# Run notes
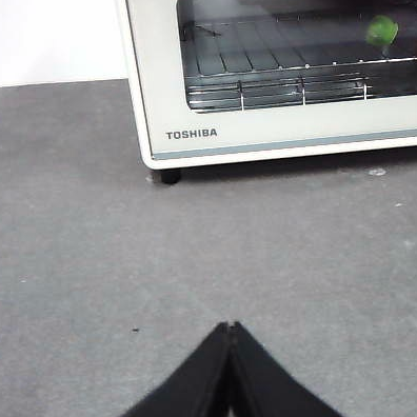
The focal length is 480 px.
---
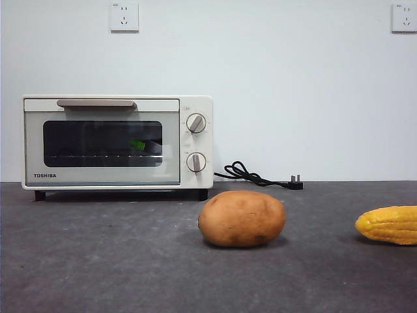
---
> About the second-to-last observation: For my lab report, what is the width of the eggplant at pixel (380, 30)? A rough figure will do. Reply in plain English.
Maybe 2 cm.
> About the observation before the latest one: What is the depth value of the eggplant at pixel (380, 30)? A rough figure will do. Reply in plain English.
About 36 cm from the camera.
